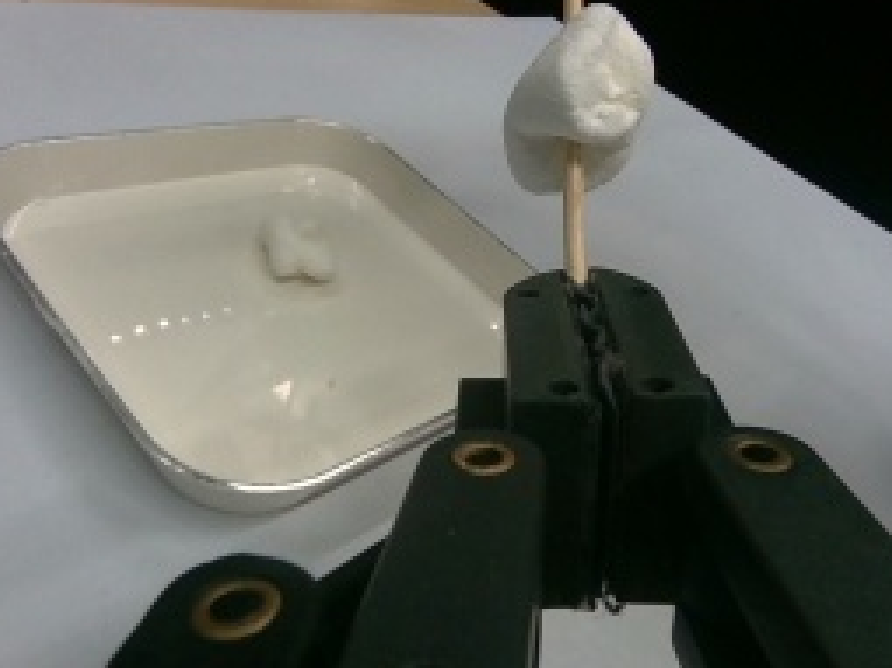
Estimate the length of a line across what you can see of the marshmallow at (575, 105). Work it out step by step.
True size: about 3.9 cm
Edges: (548, 189), (608, 10)
Size in pixels = sqrt((608 - 548)^2 + (189 - 10)^2) = 189 px
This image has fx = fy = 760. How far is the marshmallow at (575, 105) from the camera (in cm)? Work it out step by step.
Distance from the camera = focal length * true size / size in pixels = 760 * 3.9 / 189 = 15.7 cm
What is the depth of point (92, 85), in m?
0.306
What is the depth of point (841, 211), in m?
0.512
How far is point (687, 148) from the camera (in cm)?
49.7
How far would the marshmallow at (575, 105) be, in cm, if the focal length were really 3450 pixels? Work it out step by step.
Distance from the camera = focal length * true size / size in pixels = 3450 * 3.9 / 189 = 71.2 cm
